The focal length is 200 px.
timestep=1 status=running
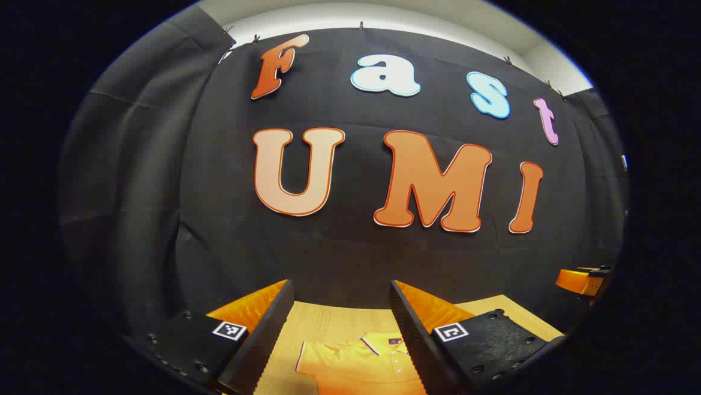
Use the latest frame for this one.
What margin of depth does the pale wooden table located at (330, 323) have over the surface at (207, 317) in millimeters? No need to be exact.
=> Looks like 443 mm.
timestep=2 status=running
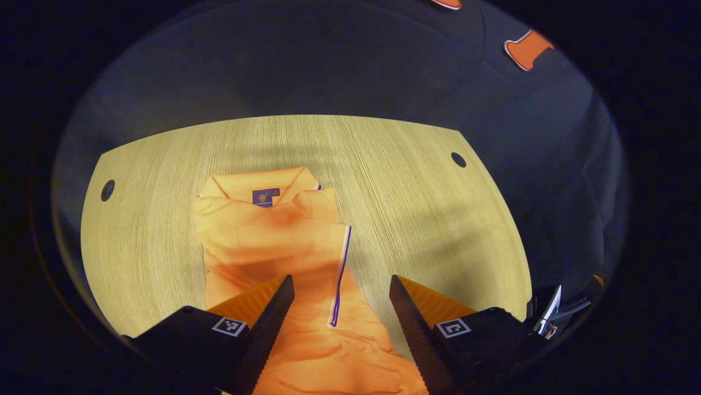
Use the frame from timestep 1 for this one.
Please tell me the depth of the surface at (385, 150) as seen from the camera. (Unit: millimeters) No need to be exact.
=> Maybe 550 mm.
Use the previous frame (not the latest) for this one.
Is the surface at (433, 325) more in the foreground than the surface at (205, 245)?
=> yes
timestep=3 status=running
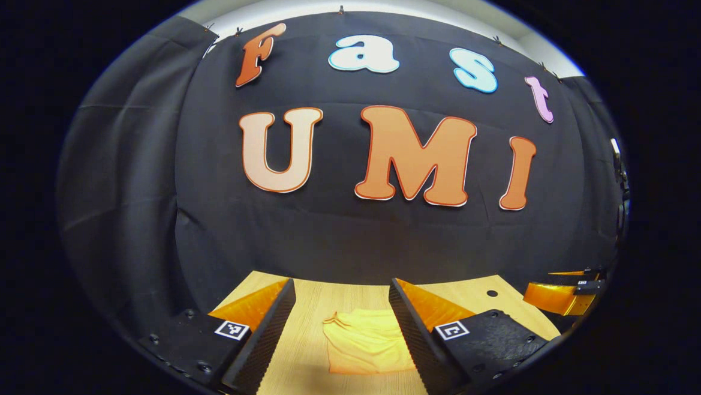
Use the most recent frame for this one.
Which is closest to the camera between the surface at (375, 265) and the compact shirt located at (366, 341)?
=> Closer: the compact shirt located at (366, 341)
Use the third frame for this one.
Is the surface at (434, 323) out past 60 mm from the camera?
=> yes
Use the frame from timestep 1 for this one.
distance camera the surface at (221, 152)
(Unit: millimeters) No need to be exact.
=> It's about 567 mm away.
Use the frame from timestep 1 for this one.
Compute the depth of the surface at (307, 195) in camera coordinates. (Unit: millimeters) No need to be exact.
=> Looks like 585 mm.
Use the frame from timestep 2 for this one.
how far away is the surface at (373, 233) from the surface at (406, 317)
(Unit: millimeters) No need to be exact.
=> The distance is about 184 mm.
